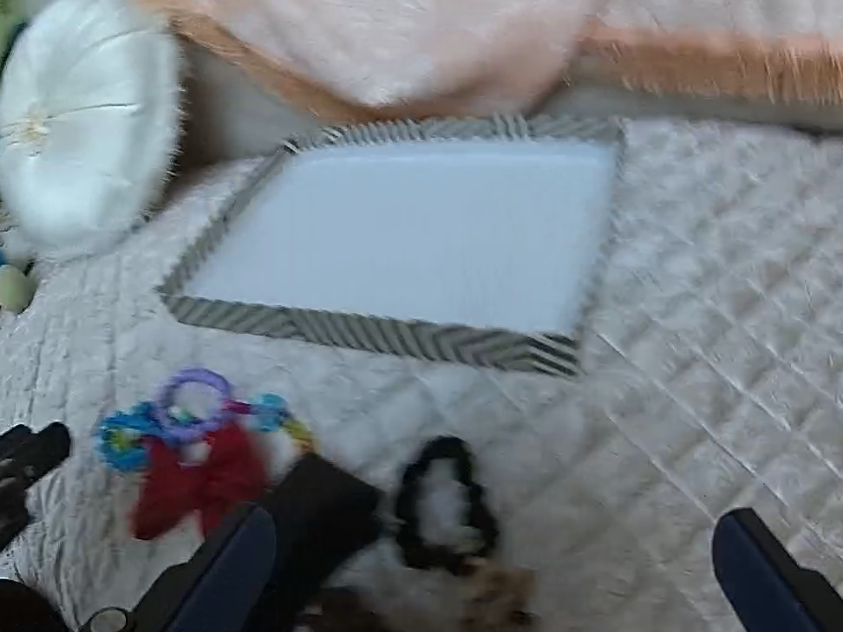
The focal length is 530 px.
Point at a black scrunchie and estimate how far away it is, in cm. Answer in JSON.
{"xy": [419, 553], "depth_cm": 23.0}
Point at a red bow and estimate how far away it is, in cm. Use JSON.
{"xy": [231, 475], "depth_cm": 26.0}
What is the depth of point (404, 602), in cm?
22.3
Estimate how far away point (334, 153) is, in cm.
48.3
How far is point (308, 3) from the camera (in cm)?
40.9
